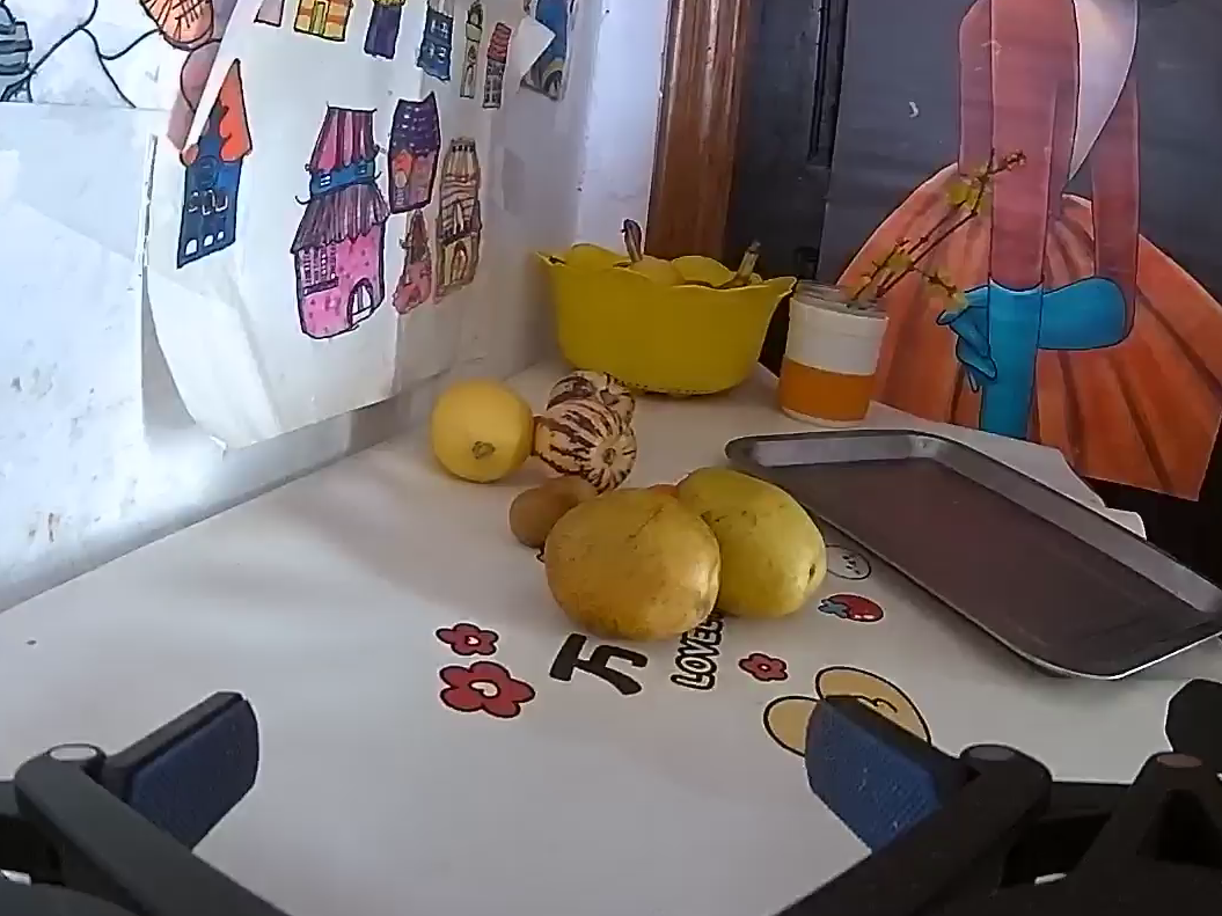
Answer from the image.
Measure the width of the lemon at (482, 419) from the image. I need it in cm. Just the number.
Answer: 5.2
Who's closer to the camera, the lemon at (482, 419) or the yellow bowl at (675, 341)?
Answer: lemon
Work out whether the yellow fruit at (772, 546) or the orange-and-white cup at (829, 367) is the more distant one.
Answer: orange-and-white cup
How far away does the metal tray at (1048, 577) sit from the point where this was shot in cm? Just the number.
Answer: 40.3
